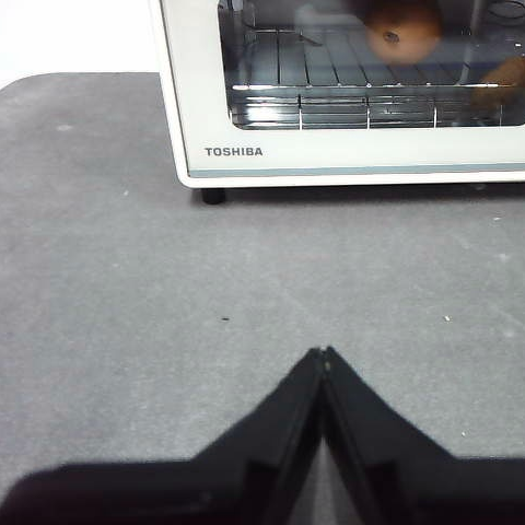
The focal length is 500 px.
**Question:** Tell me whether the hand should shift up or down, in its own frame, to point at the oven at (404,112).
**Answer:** up

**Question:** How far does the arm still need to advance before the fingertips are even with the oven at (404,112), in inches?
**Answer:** 11.0 inches

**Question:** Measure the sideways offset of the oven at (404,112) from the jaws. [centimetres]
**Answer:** 6.0 centimetres to the right

